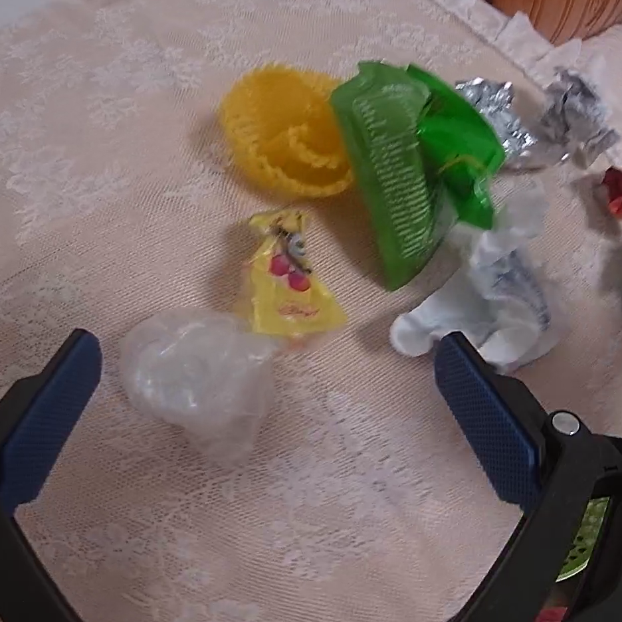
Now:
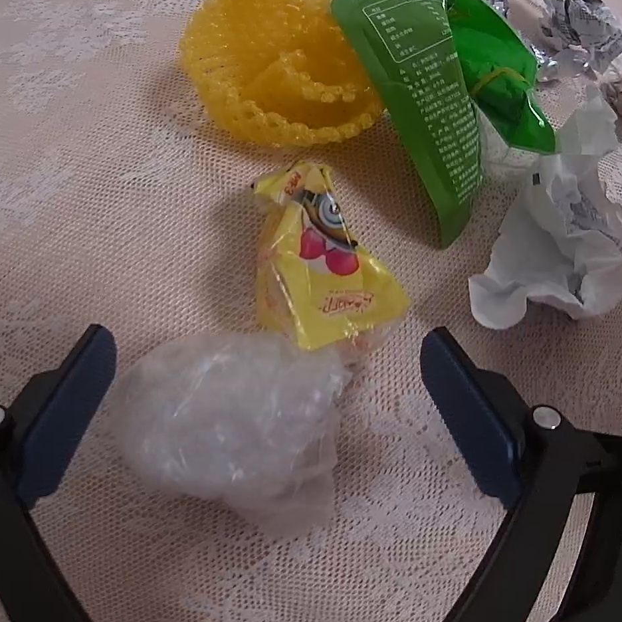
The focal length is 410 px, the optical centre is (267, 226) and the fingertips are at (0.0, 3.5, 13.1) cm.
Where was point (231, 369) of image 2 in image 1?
[204, 331]
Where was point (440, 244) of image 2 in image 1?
[388, 286]
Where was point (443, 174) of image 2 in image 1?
[393, 233]
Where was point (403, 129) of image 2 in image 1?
[368, 196]
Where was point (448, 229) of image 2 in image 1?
[394, 276]
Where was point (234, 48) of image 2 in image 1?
[260, 113]
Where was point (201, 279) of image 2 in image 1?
[206, 277]
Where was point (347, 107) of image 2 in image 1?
[329, 173]
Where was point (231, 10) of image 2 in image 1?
[262, 85]
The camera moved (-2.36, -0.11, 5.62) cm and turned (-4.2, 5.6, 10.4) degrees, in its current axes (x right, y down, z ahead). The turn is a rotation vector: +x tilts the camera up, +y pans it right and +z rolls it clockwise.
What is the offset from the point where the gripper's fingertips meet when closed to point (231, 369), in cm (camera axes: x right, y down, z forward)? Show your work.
Same point in image 1: (204, 331)
Lens distortion: small
With the camera's turn undone = (204, 331) rotated by (4.2, -5.6, -10.4) degrees = (181, 314)
Shift in y = 314 - 369 = -55 px
Pixels from centre = 314 - 226 = 88 px
Depth = (focal length * move down - pixels from centre * move ahead) / shift = (410 * (-0.11) - 88 * 5.62) / (-55) = (-45.1 - 494.56) / (-55) = -539.66 / (-55) = 9.8 cm
Right of the camera: about -0.9 cm
Down from the camera: about 3.6 cm
Offset = (right, down, depth) - fingertips = (-0.9, 3.6, 9.8) - (0.0, 3.5, 13.1) = (-0.9, 0.1, -3.3) cm
If I closed now, would that point be between the fingertips? maybe
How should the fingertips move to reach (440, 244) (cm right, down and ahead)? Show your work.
Same point in image 1: (388, 286)
Lens distortion: small
With the camera's turn undone = (388, 286) rotated by (4.2, -5.6, -10.4) degrees = (351, 236)
Shift in x = 351 - 440 = -89 px
Pixels from centre = 351 - 267 = 84 px
Depth = (focal length * move right - pixels from centre * move ahead) / shift = (410 * (-2.36) - 84 * 5.62) / (-89) = (-967.6 - 472.08) / (-89) = -1439.68 / (-89) = 16.2 cm
Right of the camera: about 7.3 cm
Down from the camera: about 0.7 cm
Offset = (right, down, depth) - fingertips = (7.3, 0.7, 16.2) - (0.0, 3.5, 13.1) = (7.3, -2.8, 3.1) cm
If I closed now, would that point be between the fingertips? no
